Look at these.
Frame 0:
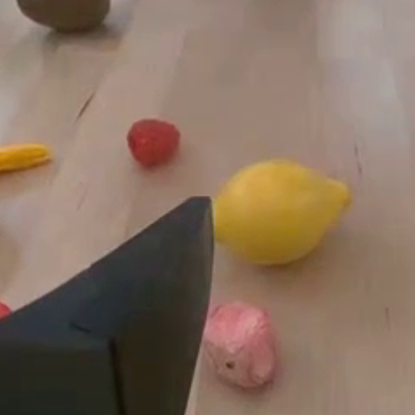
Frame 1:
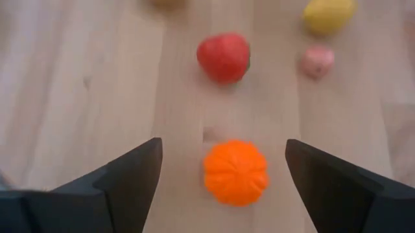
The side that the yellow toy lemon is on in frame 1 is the right.
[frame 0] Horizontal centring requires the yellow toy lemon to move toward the left.
